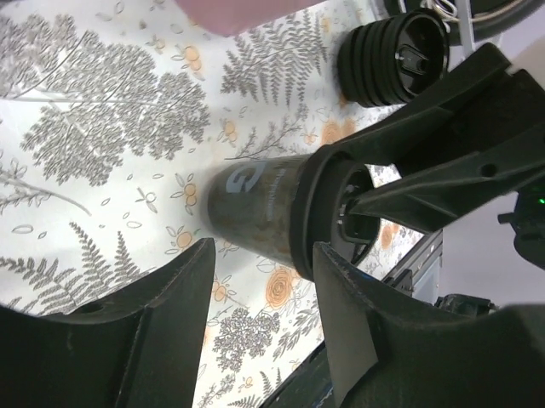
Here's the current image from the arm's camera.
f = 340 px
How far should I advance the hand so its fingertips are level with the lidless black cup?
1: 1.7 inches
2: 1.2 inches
1

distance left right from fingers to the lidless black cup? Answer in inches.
Right 0.2 inches.

